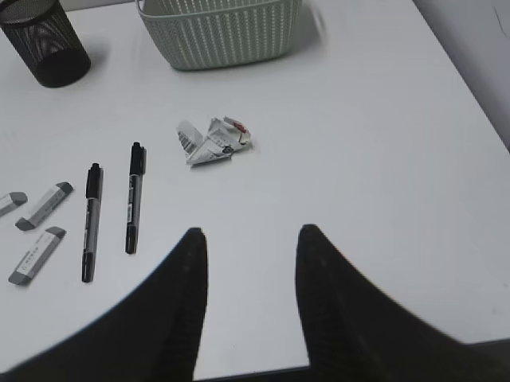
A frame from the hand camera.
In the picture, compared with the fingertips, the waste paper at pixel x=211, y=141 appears higher.
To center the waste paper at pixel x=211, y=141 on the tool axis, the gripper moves 40 mm left and 70 mm down.
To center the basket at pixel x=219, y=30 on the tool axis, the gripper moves 32 mm left and 38 mm up.
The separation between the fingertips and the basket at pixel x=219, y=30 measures 405 mm.
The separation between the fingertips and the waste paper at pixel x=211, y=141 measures 322 mm.
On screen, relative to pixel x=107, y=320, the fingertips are higher.
